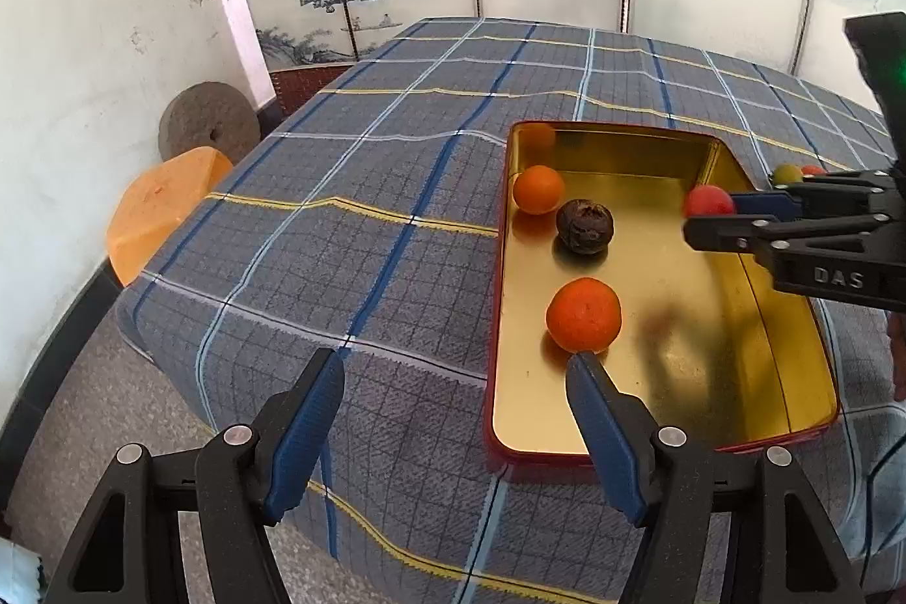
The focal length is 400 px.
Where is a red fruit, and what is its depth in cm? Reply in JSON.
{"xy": [709, 201], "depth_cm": 17.8}
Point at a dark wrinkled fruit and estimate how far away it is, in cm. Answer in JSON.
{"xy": [585, 226], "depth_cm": 24.1}
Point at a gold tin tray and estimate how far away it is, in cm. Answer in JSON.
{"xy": [770, 395], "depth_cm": 16.6}
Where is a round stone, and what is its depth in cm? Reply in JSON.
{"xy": [209, 123], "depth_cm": 131.3}
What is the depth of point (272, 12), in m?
1.303
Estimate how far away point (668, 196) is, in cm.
28.5
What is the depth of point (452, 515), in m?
0.160
